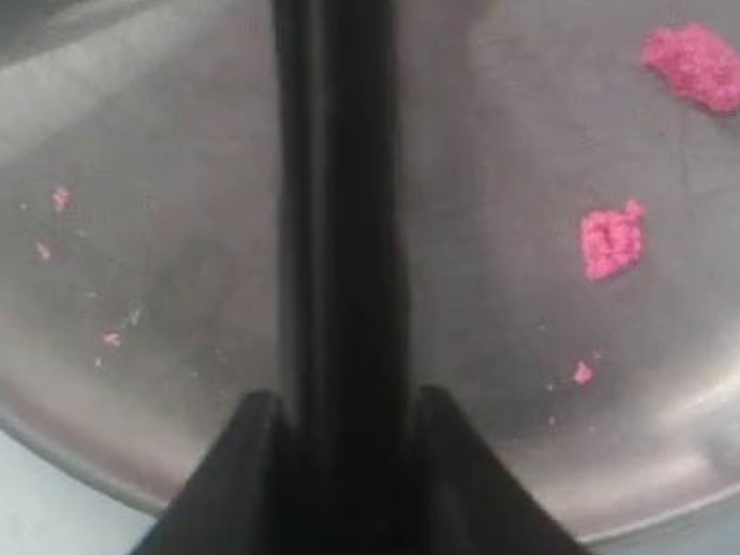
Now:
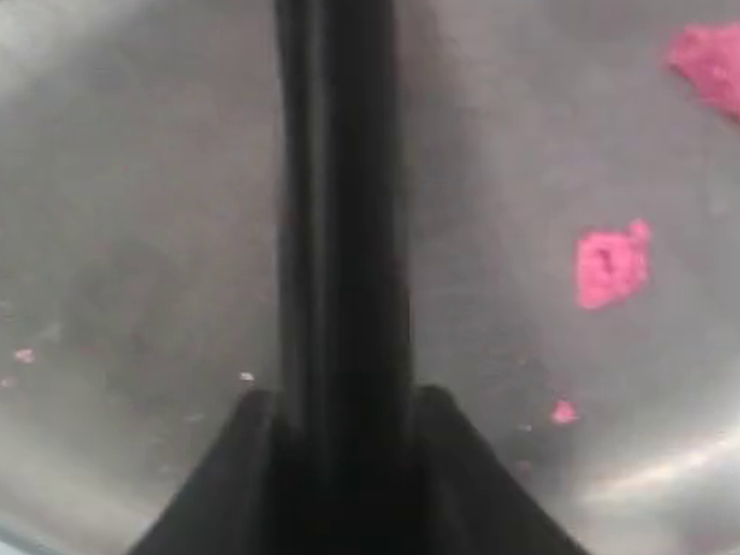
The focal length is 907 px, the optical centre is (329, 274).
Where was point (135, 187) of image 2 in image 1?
[196, 188]
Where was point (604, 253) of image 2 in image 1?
[604, 229]
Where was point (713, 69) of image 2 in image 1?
[681, 65]
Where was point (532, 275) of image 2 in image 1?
[539, 249]
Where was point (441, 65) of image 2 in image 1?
[453, 73]
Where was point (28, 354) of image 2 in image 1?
[116, 338]
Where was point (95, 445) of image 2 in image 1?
[170, 410]
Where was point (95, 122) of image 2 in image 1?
[160, 135]
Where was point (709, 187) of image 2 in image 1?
[689, 166]
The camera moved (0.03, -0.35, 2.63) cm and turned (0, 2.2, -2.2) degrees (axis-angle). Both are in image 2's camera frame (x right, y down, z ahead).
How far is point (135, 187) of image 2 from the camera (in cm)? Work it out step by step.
In image 1: (196, 188)
Lens distortion: small
Without the rotation = (196, 188) rotated by (0, -2.2, 2.2) degrees = (164, 182)
Disparity in x = 164 − 135 = 29 px
Pixels from centre = 164 − 329 = -165 px
Depth = (focal length × move right − pixels from centre × move ahead) ÷ disparity = (907 × 0.03 − (-165) × 2.63) ÷ 29 = (27.21 − (-433.95)) ÷ 29 = 461.16 ÷ 29 = 15.9 cm
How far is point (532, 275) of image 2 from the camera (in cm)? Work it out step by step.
In image 1: (539, 249)
Lens distortion: small
Without the rotation = (539, 249) rotated by (0, -2.2, 2.2) degrees = (503, 257)
Disparity in x = 503 − 532 = -29 px
Pixels from centre = 503 − 329 = 174 px
Depth = (focal length × move right − pixels from centre × move ahead) ÷ disparity = (907 × 0.03 − 174 × 2.63) ÷ (-29) = (27.21 − 457.62) ÷ (-29) = -430.41 ÷ (-29) = 14.8 cm
